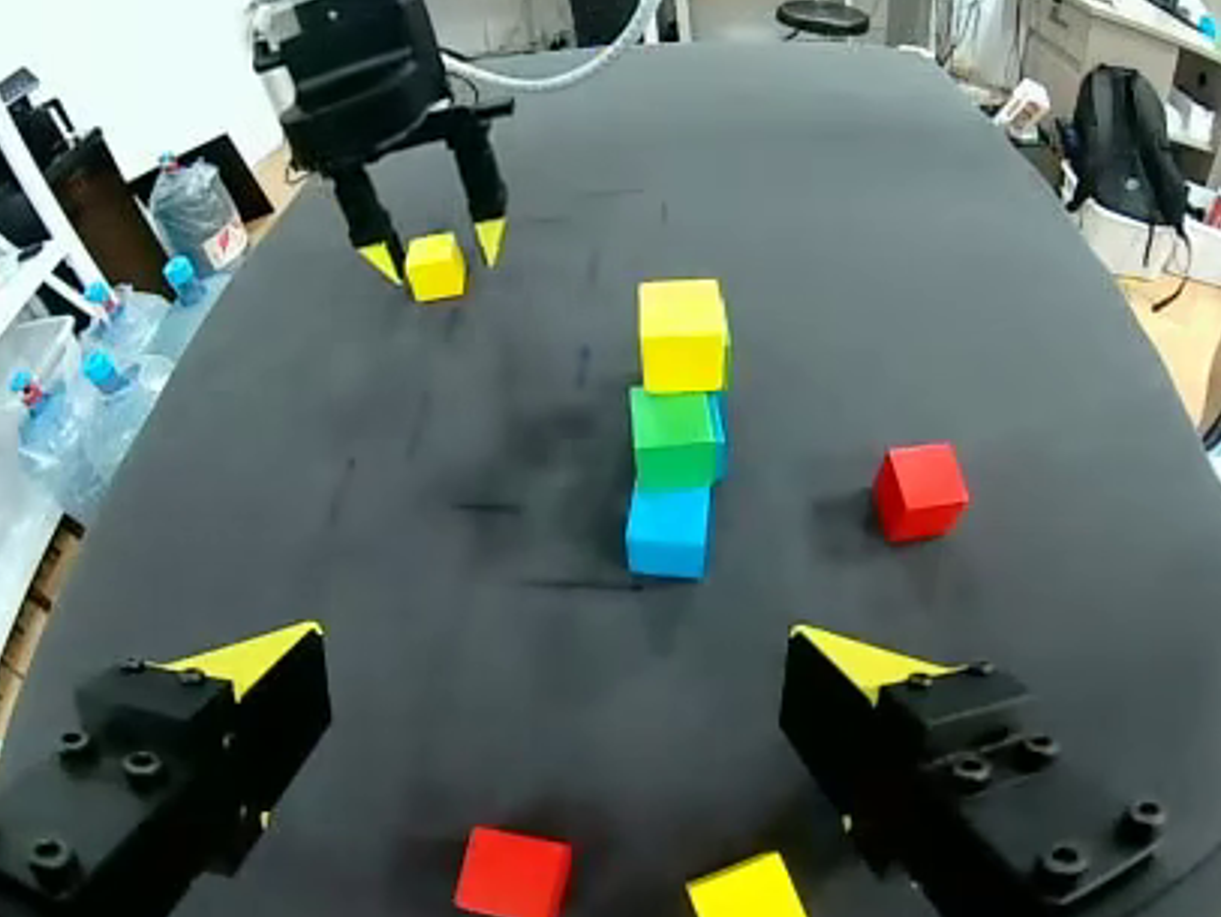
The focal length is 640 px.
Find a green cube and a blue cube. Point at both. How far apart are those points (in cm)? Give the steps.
Green cube: pixel (675, 428), depth ≈ 22.8 cm
Blue cube: pixel (666, 539), depth ≈ 23.2 cm
Offset across the image ≈ 4.2 cm
Depth offset = 23.2 - 22.8 = 0.4 cm
Straight-line distance = √(offset across the image² + depth offset²) = √(4.2² + 0.4²) = 4.2 cm
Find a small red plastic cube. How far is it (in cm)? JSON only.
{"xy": [512, 879], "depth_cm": 15.7}
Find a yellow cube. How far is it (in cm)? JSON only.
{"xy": [747, 903], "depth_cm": 14.1}
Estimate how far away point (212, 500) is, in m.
0.318
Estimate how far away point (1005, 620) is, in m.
0.205
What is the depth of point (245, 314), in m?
0.432
